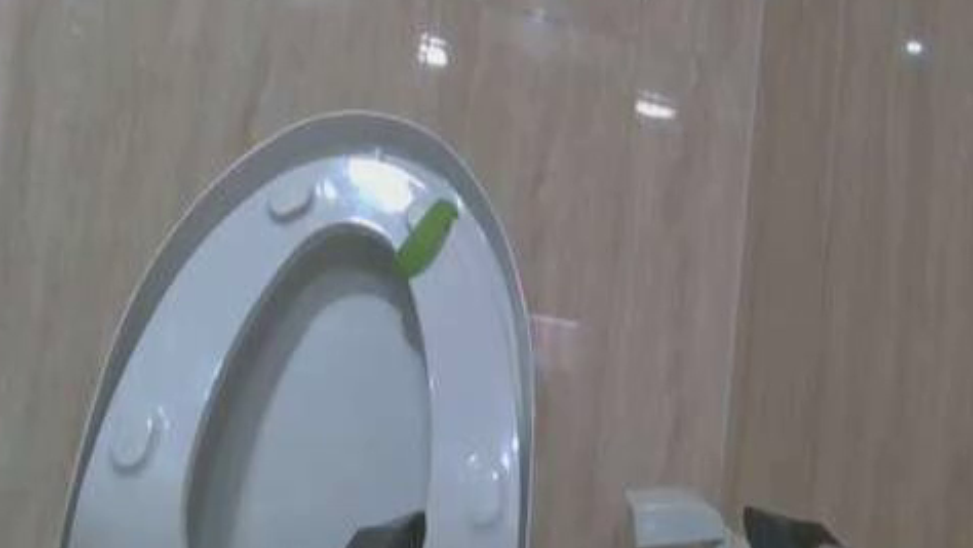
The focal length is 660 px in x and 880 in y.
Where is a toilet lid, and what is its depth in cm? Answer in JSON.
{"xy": [317, 378], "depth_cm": 64.7}
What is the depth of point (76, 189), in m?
0.88
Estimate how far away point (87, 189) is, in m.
0.88
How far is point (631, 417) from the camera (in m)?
0.88
